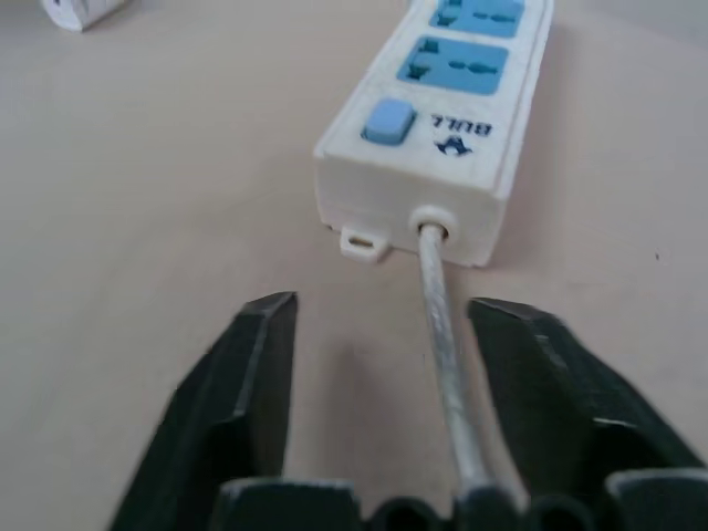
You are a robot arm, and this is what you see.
Query: How far is the point at (414, 68) away from the point at (377, 62), in cm? Reply in plain English.
Result: Somewhere around 1.3 centimeters.
Query: Please tell me whether the point at (377, 62) or the point at (435, 198) is farther from the camera. Reply in plain English.
Result: The point at (377, 62) is farther.
Query: Which is further off, the point at (414, 68) or the point at (637, 322)? Reply in plain English.
Result: The point at (414, 68) is the farther one.
Query: the depth at the point at (370, 303), in cm? Reply in plain English.
Result: The camera is 14.0 centimeters from the point at (370, 303).
Query: The point at (341, 122) is how far from the camera, in cm? Reply in plain English.
Result: Depth: 13.5 centimeters.
